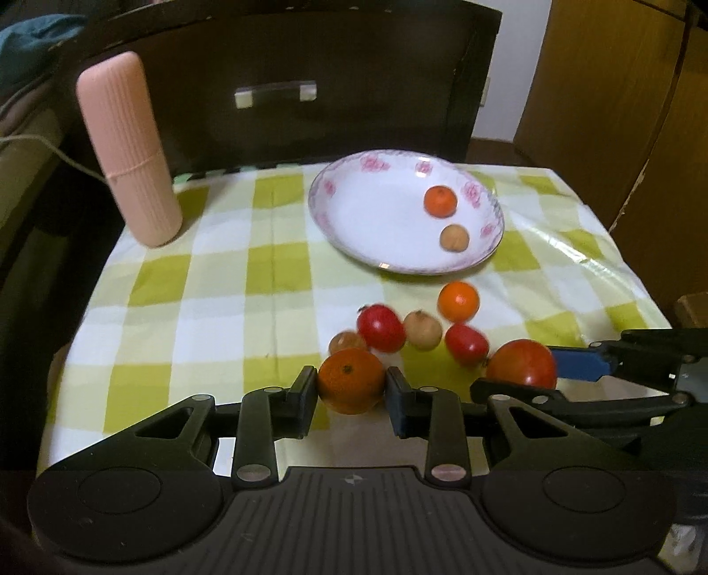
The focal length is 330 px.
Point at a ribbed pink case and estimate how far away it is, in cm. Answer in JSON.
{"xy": [111, 90], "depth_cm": 16.0}
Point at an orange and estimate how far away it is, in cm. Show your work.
Position in the image: (352, 376)
Edges: (351, 348), (351, 414)
Apparent span = 414 - 348 = 66 px
True span ≈ 3.0 cm
Distance = focal length × true span / apparent span = 330 × 3.0 / 66 = 15.0 cm
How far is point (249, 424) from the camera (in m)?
0.081
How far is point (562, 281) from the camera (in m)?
0.285
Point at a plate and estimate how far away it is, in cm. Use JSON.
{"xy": [365, 200], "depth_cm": 32.8}
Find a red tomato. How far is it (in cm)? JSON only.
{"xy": [525, 362], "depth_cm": 15.3}
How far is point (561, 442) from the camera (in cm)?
6.3
